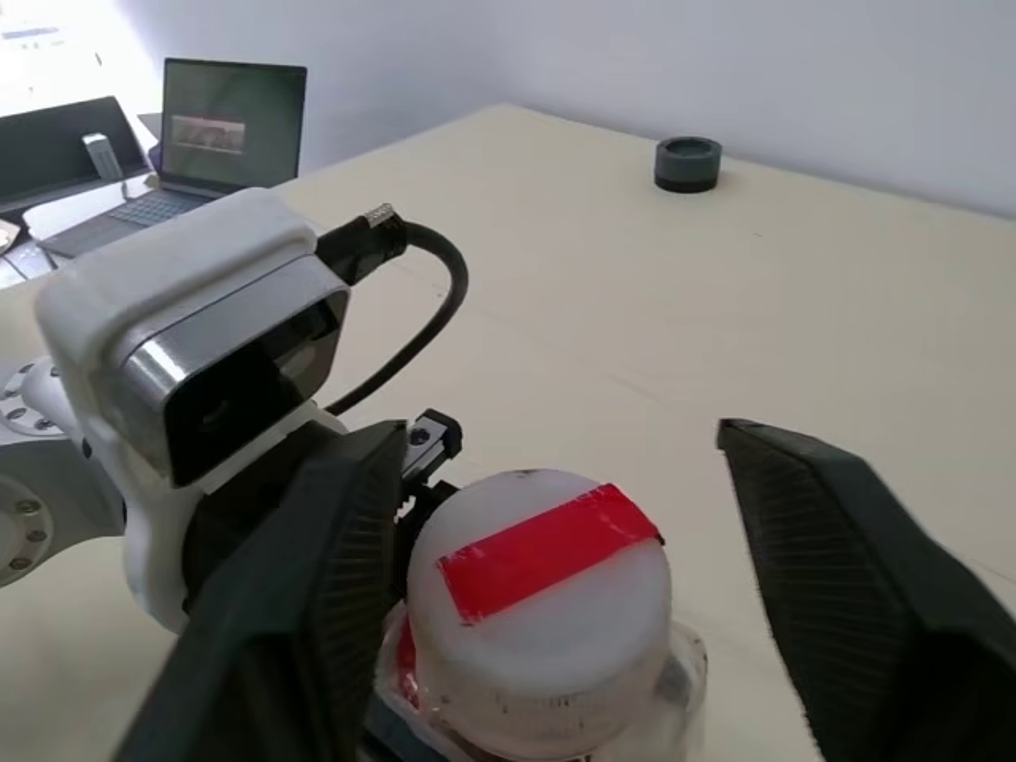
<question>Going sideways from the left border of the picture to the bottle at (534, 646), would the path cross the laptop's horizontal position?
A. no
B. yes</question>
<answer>B</answer>
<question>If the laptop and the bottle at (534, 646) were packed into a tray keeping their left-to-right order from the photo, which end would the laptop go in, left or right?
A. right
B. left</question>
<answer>B</answer>
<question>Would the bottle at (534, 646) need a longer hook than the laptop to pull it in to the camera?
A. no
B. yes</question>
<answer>A</answer>
